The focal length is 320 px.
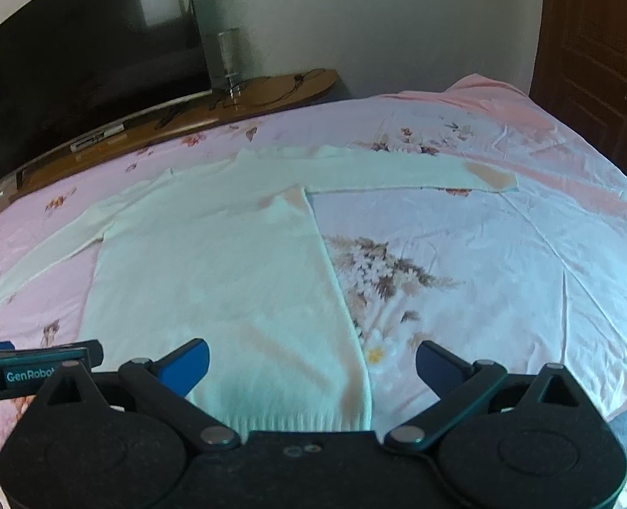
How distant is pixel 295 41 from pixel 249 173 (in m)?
0.97

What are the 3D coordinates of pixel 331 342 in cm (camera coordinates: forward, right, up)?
(32.7, 1.8, -9.2)

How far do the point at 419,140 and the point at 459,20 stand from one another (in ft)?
3.80

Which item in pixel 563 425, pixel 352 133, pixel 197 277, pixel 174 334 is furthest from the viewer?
pixel 352 133

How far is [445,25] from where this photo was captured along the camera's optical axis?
1.16 metres

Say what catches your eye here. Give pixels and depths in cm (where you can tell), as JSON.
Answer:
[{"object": "pale cream long-sleeved sweater", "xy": [218, 267], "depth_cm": 41.3}, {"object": "brown door", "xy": [603, 60]}]

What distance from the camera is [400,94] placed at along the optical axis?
78.1 centimetres

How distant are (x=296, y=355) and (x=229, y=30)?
47.88 inches

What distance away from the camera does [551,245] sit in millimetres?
388

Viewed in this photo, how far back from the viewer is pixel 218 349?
330 mm

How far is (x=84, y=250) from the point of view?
474mm

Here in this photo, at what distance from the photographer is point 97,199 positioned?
1.915ft

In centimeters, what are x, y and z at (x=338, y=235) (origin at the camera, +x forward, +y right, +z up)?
(44.1, 3.4, 2.6)

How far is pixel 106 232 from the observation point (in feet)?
1.60

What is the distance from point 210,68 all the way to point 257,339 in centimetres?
115.7

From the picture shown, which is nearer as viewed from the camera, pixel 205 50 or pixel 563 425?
pixel 563 425

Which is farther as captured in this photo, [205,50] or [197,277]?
[205,50]

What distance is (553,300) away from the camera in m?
0.33
